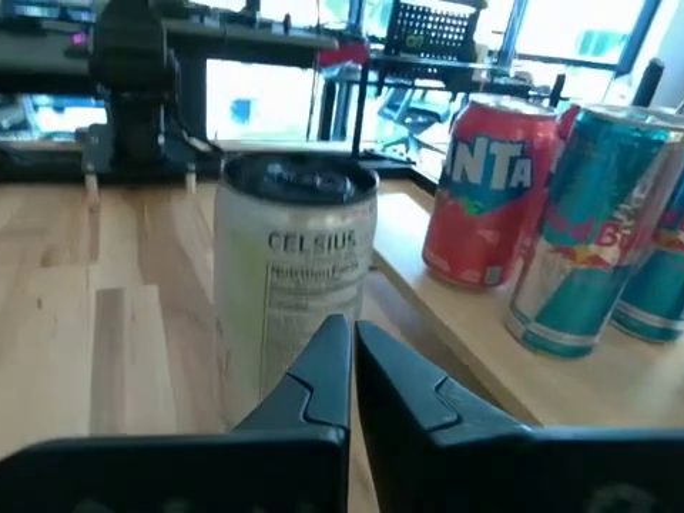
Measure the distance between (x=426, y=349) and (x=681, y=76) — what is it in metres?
5.800

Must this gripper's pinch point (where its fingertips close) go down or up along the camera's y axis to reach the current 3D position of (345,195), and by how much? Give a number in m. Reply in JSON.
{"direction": "up", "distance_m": 0.038}

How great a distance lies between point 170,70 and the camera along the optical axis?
48.4 cm

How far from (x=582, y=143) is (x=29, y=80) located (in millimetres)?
880

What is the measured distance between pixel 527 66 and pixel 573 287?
4832 millimetres

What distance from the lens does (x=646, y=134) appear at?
8.37 inches

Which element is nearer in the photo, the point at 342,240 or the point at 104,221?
the point at 342,240

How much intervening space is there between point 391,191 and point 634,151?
0.418 m

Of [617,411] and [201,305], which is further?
[201,305]

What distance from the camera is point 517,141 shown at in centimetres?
27.4

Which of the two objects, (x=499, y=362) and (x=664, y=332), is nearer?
(x=499, y=362)

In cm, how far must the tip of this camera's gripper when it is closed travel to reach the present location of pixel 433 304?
20.7

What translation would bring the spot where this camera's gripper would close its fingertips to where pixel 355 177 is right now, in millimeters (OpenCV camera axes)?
(-1, -47, 55)

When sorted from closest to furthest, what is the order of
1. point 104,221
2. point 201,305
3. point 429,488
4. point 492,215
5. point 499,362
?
1. point 429,488
2. point 499,362
3. point 492,215
4. point 201,305
5. point 104,221

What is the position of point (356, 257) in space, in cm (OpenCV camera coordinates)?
(0.5, 0.0, 15.2)

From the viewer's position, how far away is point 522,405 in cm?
23.9

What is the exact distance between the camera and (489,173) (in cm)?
28.4

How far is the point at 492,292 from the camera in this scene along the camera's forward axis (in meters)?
0.328

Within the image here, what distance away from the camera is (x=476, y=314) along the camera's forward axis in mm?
305

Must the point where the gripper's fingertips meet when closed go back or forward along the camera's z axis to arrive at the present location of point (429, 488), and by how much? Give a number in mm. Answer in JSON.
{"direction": "back", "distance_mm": 51}

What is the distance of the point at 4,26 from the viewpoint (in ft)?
3.359

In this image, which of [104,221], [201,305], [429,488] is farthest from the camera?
[104,221]

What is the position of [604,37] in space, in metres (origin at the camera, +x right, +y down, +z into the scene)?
(2.506, -2.093, 4.550)

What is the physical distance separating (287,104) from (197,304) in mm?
3293

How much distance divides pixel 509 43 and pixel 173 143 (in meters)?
4.429

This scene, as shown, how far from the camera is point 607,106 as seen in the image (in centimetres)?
24.4

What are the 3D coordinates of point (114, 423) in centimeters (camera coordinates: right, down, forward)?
(-12.1, 8.9, 23.8)
